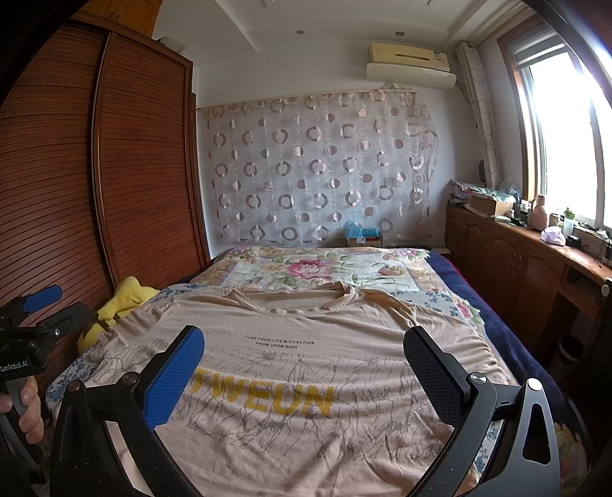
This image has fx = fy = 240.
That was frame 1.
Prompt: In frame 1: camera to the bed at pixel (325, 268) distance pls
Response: roughly 1.27 m

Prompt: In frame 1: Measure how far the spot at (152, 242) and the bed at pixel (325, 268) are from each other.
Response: roughly 0.90 m

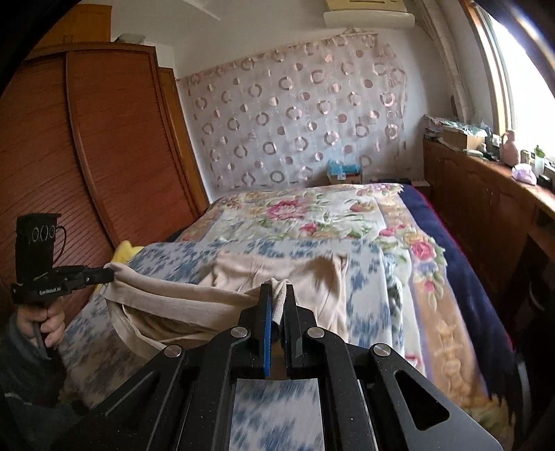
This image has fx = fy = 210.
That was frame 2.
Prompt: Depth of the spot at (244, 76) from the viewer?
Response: roughly 1.63 m

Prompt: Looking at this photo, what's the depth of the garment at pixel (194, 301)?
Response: roughly 0.17 m

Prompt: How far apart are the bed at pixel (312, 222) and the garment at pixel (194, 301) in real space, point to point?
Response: roughly 0.95 m

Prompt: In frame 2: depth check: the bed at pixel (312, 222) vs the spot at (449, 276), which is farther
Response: the bed at pixel (312, 222)

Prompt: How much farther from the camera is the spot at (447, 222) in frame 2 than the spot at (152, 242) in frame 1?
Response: 0.33 m

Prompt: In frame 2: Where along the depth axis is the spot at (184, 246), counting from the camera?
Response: roughly 0.58 m

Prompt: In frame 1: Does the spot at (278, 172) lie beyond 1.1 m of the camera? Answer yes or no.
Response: yes

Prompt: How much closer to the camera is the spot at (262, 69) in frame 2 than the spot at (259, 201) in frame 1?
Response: 0.56 m

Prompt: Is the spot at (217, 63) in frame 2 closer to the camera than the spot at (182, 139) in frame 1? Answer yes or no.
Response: no

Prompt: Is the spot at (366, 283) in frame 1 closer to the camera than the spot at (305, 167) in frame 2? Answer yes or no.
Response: yes

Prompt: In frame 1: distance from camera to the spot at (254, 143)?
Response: roughly 1.95 m

